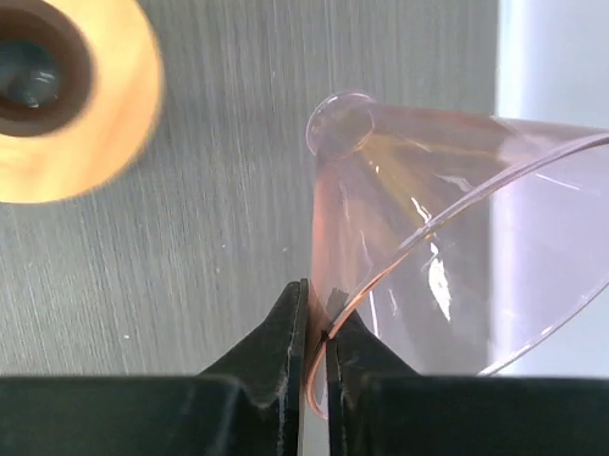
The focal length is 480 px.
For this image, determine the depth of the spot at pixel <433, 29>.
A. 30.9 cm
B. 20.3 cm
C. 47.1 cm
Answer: C.
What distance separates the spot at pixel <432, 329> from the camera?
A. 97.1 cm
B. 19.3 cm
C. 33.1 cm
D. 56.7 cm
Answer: B.
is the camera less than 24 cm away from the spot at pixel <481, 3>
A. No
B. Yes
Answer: A.
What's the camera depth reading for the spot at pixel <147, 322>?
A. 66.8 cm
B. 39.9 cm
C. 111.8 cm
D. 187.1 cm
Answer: B.
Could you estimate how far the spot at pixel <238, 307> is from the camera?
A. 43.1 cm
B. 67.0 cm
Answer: A.
